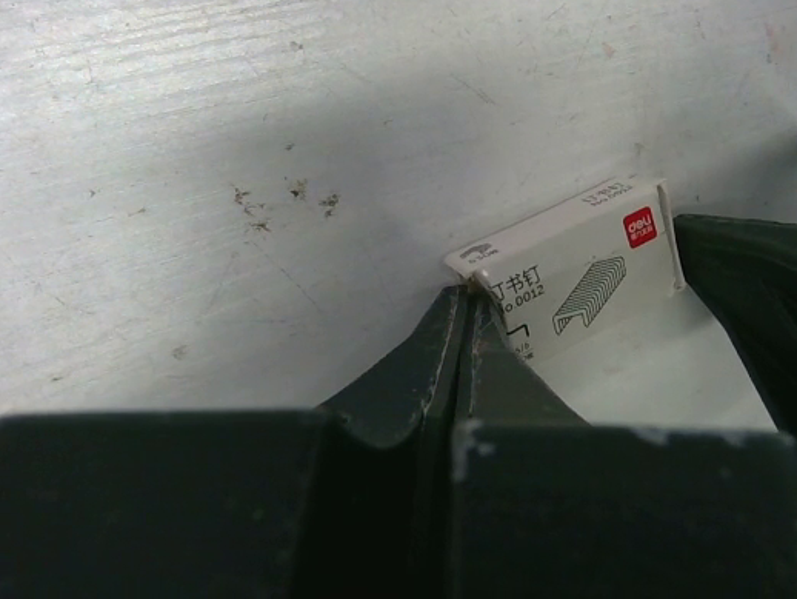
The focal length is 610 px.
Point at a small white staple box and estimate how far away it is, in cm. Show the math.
Location: (591, 261)
Endpoints: (549, 210), (604, 327)
Span in pixels = √((604 - 549)² + (327 - 210)²) = 129 px
True span ≈ 3.1 cm
Depth = focal length · true span / span in pixels = 610 · 3.1 / 129 = 14.7 cm
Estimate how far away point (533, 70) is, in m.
0.148
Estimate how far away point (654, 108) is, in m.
0.161
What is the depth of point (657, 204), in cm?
14.6
